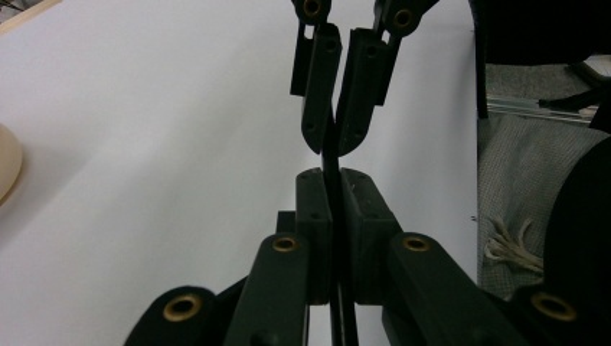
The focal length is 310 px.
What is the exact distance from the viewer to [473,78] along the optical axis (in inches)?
9.77

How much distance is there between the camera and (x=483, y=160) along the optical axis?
0.879 feet

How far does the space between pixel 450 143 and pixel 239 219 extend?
145 millimetres

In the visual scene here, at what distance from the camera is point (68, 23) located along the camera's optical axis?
0.36m

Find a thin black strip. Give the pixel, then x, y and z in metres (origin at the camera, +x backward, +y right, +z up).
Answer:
(330, 154), at (-0.098, 0.008, 0.006)

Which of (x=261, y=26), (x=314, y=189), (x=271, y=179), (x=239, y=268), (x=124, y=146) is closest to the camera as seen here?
(x=314, y=189)

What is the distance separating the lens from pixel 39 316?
0.501ft

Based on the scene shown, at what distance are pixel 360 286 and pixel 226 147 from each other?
162mm

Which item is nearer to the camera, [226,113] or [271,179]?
[271,179]

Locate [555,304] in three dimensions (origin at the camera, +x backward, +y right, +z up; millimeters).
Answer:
(-56, 45, -24)

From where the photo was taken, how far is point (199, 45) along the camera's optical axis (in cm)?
30.9

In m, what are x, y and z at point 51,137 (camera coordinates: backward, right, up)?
(-0.236, -0.194, 0.027)

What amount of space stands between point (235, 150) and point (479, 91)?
0.19 meters

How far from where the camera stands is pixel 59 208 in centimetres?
19.3

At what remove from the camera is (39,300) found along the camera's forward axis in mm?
157

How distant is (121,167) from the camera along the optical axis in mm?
211

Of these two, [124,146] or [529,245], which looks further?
[529,245]

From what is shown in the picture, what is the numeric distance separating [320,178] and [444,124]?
0.16 metres
